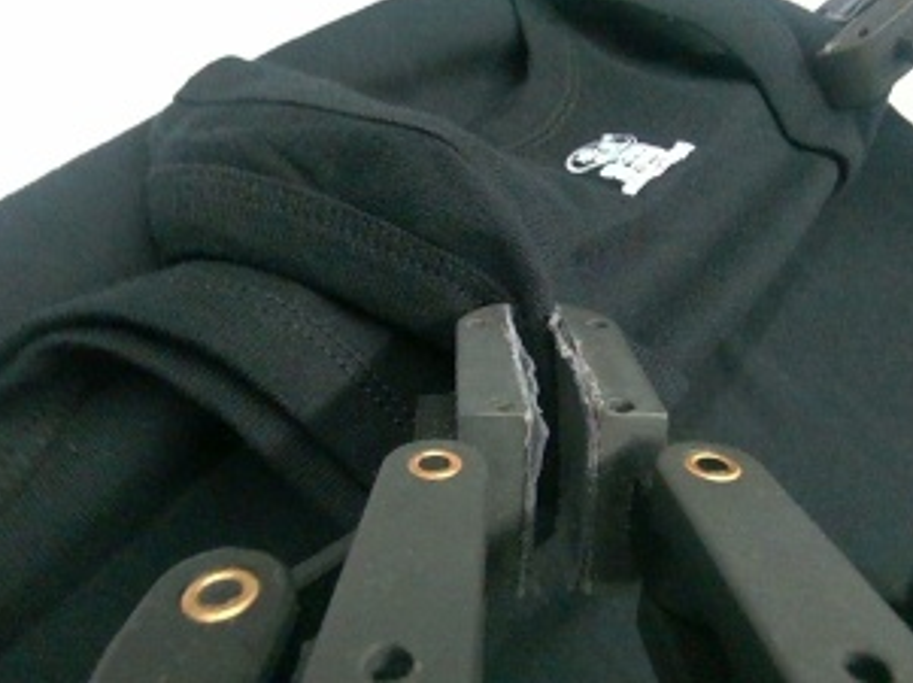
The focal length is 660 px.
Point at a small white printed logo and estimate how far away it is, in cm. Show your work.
Pixel: (629, 156)
Edge pixels: (569, 158), (668, 169)
Apparent size = √((668 − 569)² + (169 − 158)²) = 100 px
Physical size ≈ 2.7 cm
Depth = focal length × physical size ÷ apparent size = 660 × 2.7 ÷ 100 = 17.8 cm
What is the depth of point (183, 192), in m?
0.119
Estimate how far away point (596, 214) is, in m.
0.163
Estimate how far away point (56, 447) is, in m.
0.114
